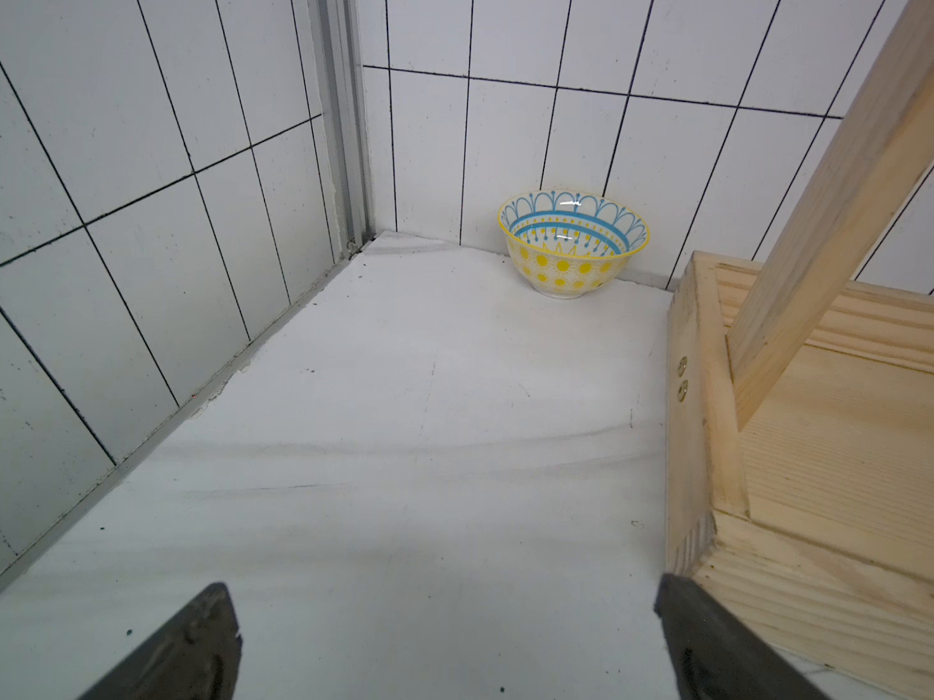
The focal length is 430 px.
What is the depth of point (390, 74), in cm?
35.4
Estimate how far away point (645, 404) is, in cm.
27.2
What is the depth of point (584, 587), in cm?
19.3
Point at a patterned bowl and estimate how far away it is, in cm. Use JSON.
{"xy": [576, 235], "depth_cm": 36.9}
